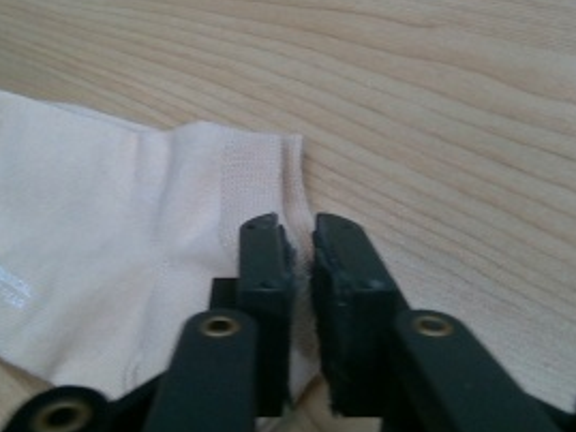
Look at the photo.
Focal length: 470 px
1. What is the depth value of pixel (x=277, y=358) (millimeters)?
Approximately 74 millimeters.
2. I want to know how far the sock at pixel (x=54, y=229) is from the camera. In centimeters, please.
Its depth is about 14.2 centimeters.
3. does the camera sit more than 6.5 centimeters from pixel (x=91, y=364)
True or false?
true
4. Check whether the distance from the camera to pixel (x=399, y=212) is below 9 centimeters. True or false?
false
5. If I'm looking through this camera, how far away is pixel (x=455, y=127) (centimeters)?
It's about 14.5 centimeters away.
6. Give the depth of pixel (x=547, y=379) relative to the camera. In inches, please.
Somewhere near 4.2 inches.
